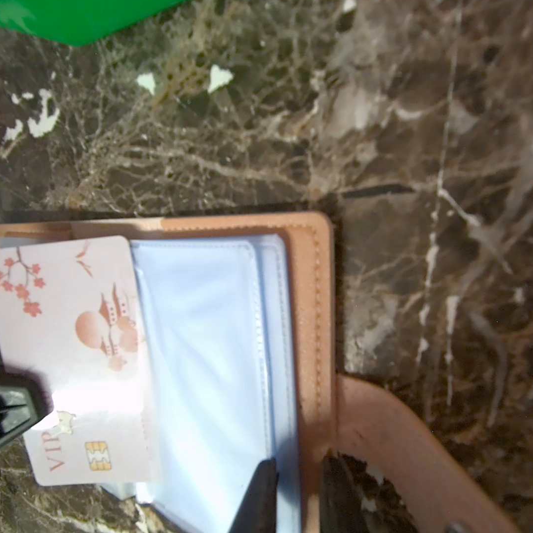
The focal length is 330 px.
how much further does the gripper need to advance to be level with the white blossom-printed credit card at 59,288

4 cm in the pointing direction.

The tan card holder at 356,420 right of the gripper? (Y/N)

Y

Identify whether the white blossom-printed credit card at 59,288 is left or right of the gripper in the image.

Easy: left.

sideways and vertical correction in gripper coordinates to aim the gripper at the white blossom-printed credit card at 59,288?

It's 8 cm left and 4 cm up.

